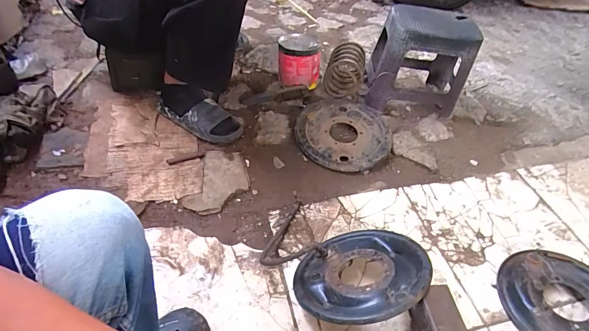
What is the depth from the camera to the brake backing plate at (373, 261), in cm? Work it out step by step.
Edge pixels: (293, 277), (431, 277)
Physical span parallel to the image plane ≈ 28.1 cm
Apparent span = 431 - 293 = 138 px
Focal length ≈ 360 px
Distance = focal length * physical span / apparent span = 360 * 28.1 / 138 = 73.3 cm
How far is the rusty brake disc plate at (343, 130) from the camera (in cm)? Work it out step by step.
Edge pixels: (294, 135), (392, 135)
Physical span parallel to the image plane ≈ 31.8 cm
Apparent span = 392 - 294 = 98 px
Distance = focal length * physical span / apparent span = 360 * 31.8 / 98 = 116.8 cm
